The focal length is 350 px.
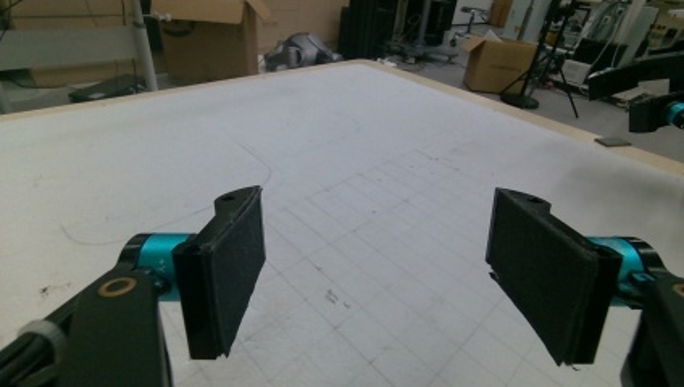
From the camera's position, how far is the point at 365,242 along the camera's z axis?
9.01 inches

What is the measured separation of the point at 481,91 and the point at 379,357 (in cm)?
285.1

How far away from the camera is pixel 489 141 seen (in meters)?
0.383

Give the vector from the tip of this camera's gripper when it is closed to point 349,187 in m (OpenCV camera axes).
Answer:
(-0.004, -0.012, 0.166)

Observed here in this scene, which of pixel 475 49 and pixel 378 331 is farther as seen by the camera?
pixel 475 49

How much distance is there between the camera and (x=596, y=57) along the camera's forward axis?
2755 mm

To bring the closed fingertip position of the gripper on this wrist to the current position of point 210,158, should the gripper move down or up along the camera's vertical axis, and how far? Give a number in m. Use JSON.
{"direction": "up", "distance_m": 0.037}

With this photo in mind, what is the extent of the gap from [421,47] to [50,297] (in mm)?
3744

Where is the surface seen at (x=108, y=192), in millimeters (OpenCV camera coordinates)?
(-166, -1, 247)

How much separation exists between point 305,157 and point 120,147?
15.9 centimetres

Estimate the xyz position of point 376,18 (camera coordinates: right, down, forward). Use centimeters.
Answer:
(28.5, -145.8, 290.5)

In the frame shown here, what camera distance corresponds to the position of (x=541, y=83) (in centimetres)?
275.6

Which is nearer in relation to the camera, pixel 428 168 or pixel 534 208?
pixel 534 208

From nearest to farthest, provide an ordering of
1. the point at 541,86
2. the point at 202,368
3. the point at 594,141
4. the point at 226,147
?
the point at 202,368 → the point at 226,147 → the point at 594,141 → the point at 541,86

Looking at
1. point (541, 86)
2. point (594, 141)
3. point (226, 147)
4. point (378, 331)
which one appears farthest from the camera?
point (541, 86)

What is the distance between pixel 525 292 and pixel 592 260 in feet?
0.079

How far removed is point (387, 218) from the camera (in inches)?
9.91

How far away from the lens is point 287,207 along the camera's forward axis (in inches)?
9.90

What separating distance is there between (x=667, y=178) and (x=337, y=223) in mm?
350

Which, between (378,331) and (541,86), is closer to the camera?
(378,331)

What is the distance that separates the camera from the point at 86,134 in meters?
0.313

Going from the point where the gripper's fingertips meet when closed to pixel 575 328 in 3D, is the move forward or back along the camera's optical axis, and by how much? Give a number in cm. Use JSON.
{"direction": "back", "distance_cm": 4.5}

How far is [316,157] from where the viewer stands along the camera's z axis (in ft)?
1.038

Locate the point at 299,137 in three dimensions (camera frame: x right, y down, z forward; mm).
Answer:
(-42, -55, 346)

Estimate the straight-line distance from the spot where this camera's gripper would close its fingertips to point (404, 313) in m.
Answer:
0.094

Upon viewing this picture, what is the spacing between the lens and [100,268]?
191mm

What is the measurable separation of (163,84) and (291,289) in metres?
2.351
